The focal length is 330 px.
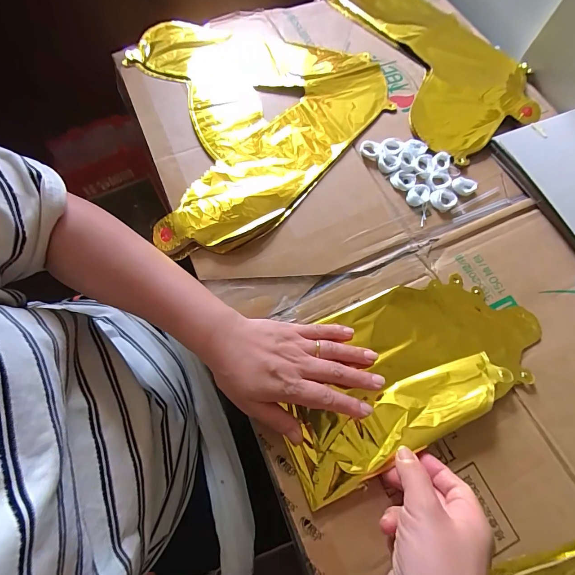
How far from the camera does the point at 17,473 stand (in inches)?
8.19

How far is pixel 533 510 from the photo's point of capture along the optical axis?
0.311 m

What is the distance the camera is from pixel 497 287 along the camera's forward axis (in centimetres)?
39.0

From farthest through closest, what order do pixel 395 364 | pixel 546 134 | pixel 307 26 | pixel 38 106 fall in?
pixel 38 106 > pixel 307 26 > pixel 546 134 > pixel 395 364

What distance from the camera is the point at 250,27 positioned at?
1.701 feet

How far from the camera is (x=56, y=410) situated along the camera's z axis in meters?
0.241

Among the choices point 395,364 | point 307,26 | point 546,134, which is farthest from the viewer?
point 307,26

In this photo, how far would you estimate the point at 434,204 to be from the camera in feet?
1.383

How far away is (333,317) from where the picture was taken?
35.9cm

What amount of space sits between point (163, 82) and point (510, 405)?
0.601 m

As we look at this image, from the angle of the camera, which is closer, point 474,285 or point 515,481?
point 515,481

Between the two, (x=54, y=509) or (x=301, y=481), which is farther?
(x=301, y=481)

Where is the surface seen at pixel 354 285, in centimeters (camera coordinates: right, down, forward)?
(7.5, -0.4, 37.9)

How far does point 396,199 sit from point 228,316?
26.2cm

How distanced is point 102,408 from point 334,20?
2.241ft

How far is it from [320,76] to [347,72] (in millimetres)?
48

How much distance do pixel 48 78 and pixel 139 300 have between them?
1.078 metres

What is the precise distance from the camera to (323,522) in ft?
0.992

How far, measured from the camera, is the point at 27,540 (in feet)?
0.637

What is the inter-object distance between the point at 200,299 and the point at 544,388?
1.164ft

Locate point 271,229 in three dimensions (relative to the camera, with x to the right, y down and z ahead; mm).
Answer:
(-19, -68, 387)

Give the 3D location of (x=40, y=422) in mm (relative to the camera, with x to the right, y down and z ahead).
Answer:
(-166, 90, 225)
